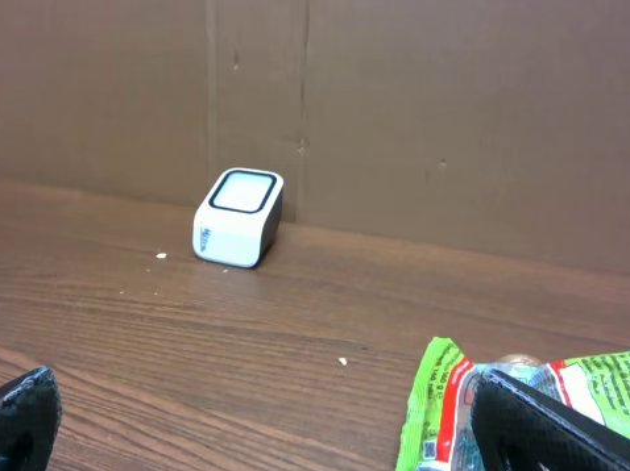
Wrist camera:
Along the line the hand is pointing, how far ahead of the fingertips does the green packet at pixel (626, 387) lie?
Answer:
4.3 inches
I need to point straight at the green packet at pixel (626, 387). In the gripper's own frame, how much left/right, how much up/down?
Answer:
7.9 inches to the right, then 4.1 inches down
